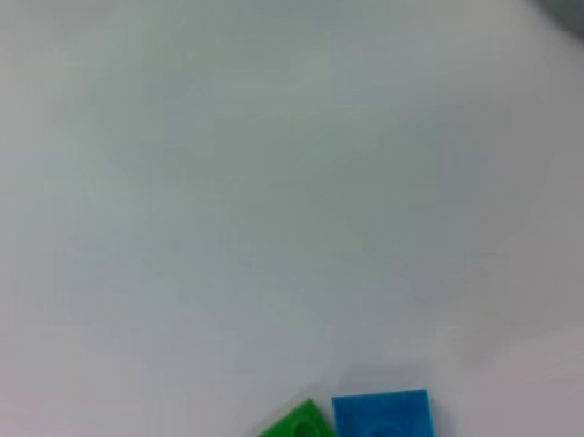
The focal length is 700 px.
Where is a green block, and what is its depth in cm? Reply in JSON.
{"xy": [311, 419], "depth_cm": 24.8}
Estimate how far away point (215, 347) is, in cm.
26.5
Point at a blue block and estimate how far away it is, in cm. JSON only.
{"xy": [384, 414], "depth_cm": 24.7}
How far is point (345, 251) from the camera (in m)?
0.272
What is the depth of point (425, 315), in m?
0.261
